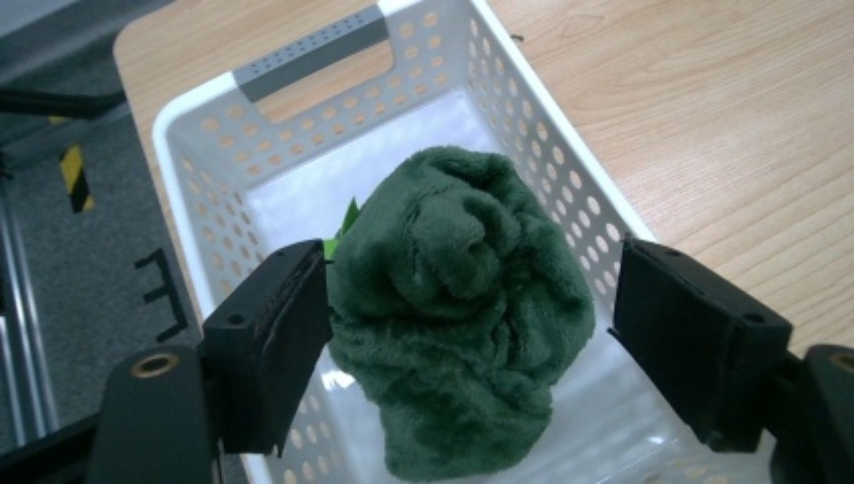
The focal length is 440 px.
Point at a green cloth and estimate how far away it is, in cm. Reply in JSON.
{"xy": [460, 303], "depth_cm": 15.8}
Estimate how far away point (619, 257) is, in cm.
18.8
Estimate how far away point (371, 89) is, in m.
0.250
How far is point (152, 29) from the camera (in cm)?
33.2
